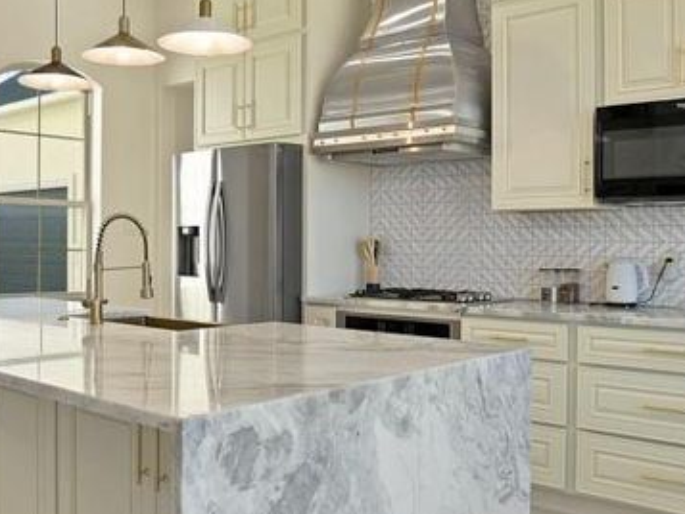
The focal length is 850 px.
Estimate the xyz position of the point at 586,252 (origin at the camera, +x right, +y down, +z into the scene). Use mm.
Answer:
(1173, -30, 4297)

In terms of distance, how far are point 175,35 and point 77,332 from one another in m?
1.08

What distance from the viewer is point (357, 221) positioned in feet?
16.7

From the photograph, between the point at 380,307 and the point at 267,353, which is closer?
the point at 267,353

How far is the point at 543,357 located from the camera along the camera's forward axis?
3.78m

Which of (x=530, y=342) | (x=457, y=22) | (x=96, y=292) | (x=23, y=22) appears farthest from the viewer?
(x=23, y=22)

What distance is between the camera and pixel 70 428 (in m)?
2.23

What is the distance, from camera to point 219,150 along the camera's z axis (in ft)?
16.1

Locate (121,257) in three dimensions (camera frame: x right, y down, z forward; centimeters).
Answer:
(-170, 0, 633)

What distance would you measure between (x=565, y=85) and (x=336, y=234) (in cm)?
156

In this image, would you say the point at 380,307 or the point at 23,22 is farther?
the point at 23,22

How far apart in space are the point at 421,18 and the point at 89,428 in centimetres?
307

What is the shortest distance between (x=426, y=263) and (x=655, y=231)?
4.11 ft

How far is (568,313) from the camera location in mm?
3773

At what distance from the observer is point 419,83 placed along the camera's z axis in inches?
168

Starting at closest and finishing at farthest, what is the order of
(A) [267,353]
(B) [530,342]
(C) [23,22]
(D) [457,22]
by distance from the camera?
(A) [267,353] < (B) [530,342] < (D) [457,22] < (C) [23,22]

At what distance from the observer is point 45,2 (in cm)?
574

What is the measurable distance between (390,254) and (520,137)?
1.21 m

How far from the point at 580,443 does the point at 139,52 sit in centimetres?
243

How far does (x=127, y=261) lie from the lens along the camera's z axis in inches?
250

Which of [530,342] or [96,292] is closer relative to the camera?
[96,292]

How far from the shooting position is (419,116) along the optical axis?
13.8ft

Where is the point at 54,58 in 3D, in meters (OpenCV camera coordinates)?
(-1.31, -0.90, 3.71)
